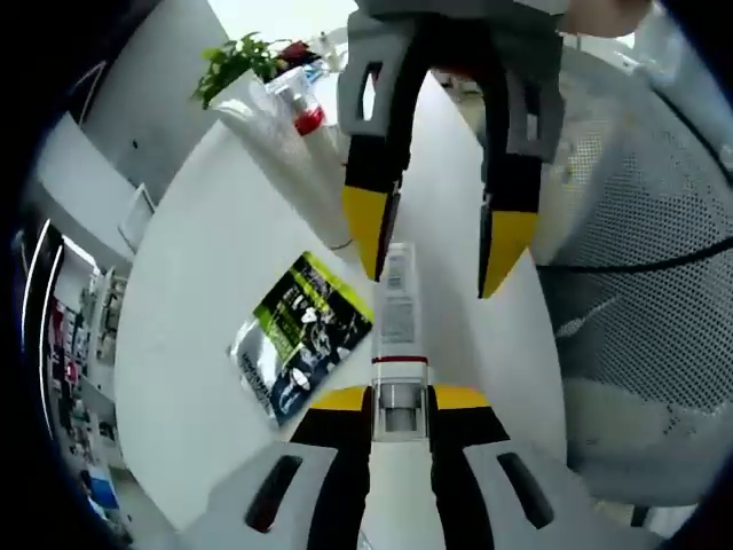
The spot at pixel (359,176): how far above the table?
5.1 inches.
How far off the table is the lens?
7.6 inches.
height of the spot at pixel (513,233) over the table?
4.2 inches.
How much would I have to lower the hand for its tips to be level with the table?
2.5 inches.
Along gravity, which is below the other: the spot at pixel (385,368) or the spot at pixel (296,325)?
The spot at pixel (296,325).
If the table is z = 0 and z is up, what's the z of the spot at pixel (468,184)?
0.0 inches.
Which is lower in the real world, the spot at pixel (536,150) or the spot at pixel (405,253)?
The spot at pixel (405,253).
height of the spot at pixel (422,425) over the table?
2.9 inches.
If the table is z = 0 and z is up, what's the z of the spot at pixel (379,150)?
5.4 inches.
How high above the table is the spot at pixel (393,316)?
2.8 inches.
